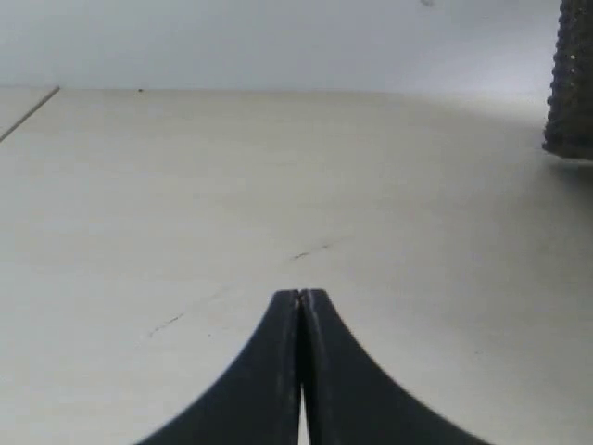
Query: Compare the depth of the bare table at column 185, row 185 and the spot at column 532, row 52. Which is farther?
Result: It's the spot at column 532, row 52.
